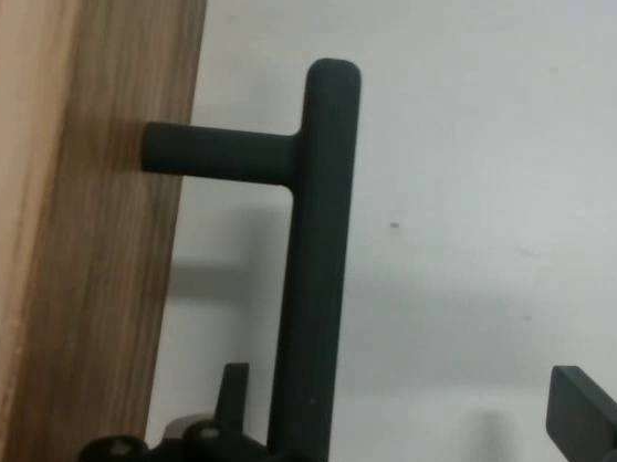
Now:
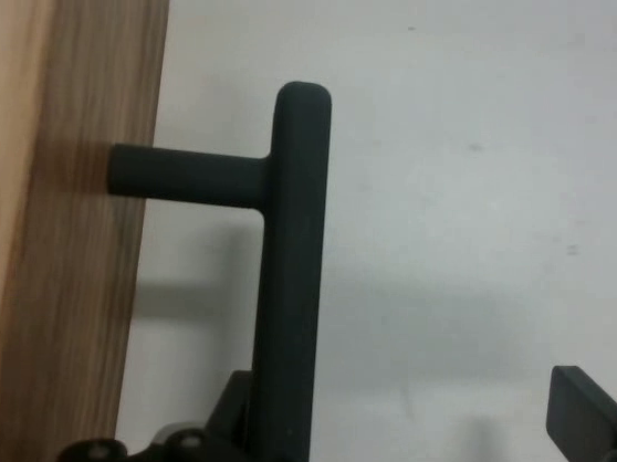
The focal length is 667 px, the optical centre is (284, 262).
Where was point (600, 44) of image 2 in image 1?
out of view
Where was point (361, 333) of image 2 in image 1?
out of view
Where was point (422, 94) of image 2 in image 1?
out of view
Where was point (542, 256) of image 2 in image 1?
out of view
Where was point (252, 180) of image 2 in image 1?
moved
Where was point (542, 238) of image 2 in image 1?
out of view
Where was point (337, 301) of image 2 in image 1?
out of view
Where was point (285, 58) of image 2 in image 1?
[590, 52]
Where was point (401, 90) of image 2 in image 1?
out of view
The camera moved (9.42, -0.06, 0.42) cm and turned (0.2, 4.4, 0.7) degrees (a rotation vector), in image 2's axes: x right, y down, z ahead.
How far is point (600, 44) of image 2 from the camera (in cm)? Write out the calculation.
Match in image 1: out of view, so can't triangulate
Estimated depth ≈ 26.4 cm
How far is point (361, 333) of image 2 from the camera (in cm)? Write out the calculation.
Match in image 1: out of view, so can't triangulate
Estimated depth ≈ 23.7 cm
